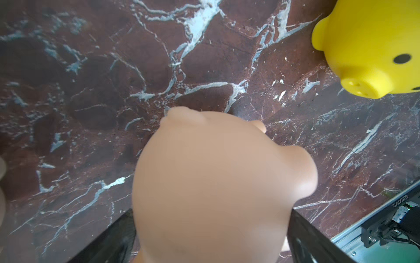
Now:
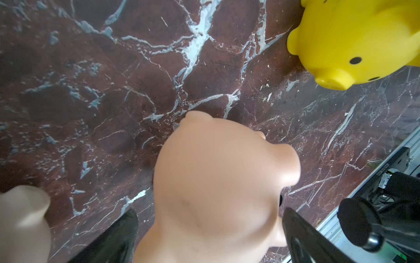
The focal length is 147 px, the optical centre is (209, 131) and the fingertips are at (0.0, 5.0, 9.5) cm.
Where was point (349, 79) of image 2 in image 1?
[386, 84]
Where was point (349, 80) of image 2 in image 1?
[386, 86]
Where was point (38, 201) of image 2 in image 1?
out of view
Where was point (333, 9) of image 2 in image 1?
out of view
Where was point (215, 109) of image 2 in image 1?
[215, 99]
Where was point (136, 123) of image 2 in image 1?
[121, 99]
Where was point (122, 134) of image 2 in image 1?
[104, 109]
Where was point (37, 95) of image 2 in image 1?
[6, 45]
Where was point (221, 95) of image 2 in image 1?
[225, 84]
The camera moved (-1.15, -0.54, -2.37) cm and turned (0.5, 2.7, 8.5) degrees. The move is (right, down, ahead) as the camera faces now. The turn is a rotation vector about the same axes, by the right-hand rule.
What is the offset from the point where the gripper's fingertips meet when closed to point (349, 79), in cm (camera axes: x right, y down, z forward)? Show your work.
In image 1: (386, 84)
Lens distortion: small, but non-square pixels can throw off triangulation
Estimated depth ≈ 14.6 cm
Right of the camera ≈ 14.0 cm
Down from the camera ≈ -4.8 cm
From the fingertips = (right, down, depth) − fingertips = (14.0, -4.8, 14.6) − (0.0, 5.0, 9.5) = (14.0, -9.8, 5.1) cm
Between the fingers? no
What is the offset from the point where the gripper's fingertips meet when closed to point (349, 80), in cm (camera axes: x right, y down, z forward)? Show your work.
In image 1: (386, 86)
Lens distortion: small, but non-square pixels can throw off triangulation
Estimated depth ≈ 14.7 cm
Right of the camera ≈ 14.0 cm
Down from the camera ≈ -4.7 cm
From the fingertips = (right, down, depth) − fingertips = (14.0, -4.7, 14.7) − (0.0, 5.0, 9.5) = (14.0, -9.7, 5.2) cm
Between the fingers? no
